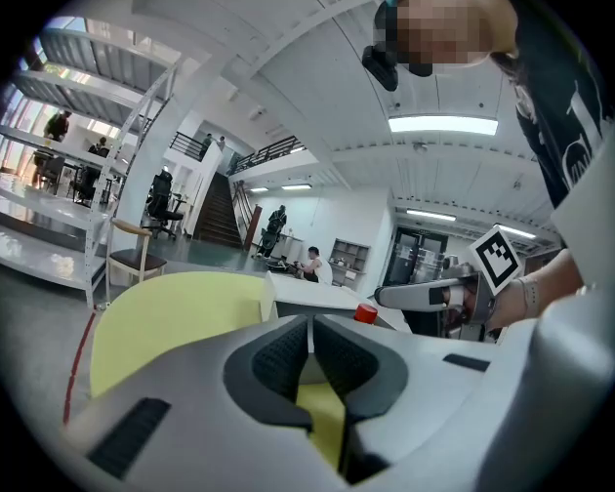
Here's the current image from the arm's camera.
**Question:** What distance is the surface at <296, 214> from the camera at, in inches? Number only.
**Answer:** 174.1

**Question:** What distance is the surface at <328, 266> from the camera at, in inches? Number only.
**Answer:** 106.3

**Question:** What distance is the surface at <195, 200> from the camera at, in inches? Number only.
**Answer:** 113.5

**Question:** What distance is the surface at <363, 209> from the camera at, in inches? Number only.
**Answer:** 131.1

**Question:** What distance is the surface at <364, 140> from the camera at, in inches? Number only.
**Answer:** 79.9

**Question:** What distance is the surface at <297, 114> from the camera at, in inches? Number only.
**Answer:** 71.6

